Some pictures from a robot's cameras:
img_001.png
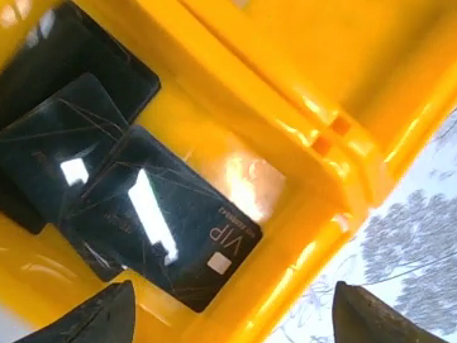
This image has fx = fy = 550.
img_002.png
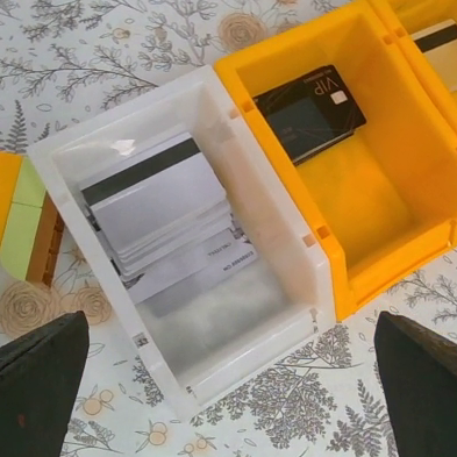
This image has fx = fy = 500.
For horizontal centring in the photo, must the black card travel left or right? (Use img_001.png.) Right
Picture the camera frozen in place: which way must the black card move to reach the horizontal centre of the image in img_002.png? Left
